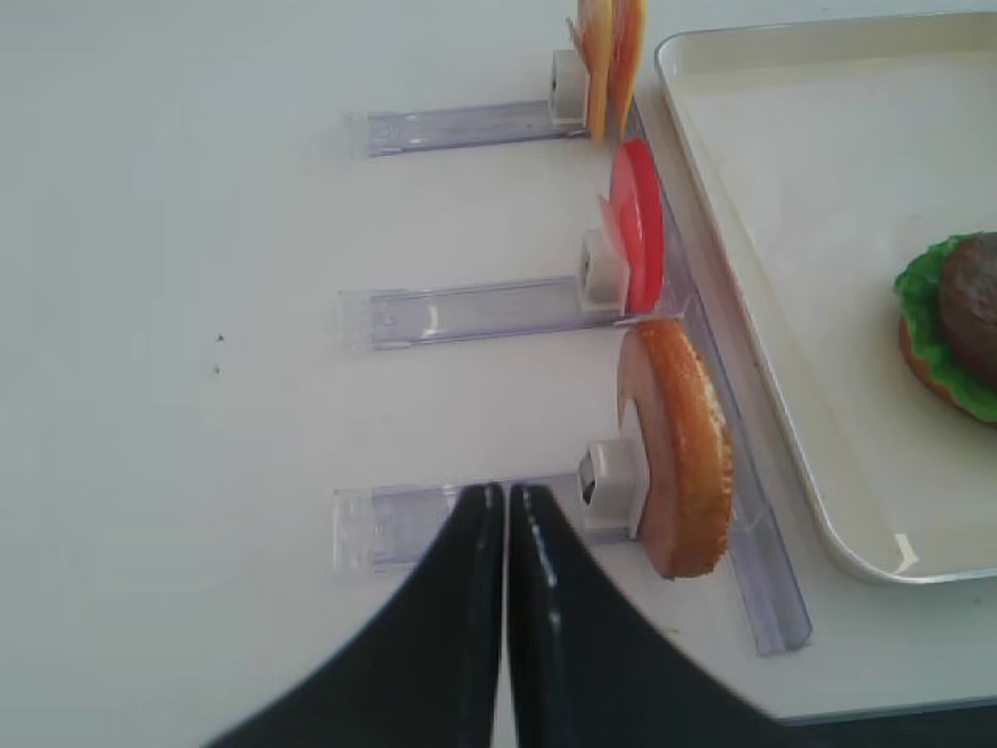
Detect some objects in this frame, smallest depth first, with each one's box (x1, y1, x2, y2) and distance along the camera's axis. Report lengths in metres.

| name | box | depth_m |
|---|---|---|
| red toy tomato slice | [609, 139, 665, 315] | 0.341 |
| green toy lettuce | [894, 235, 997, 422] | 0.371 |
| orange toy cheese slice | [608, 0, 646, 136] | 0.424 |
| orange toy cheese slice | [572, 0, 614, 142] | 0.428 |
| white tray | [657, 14, 997, 583] | 0.460 |

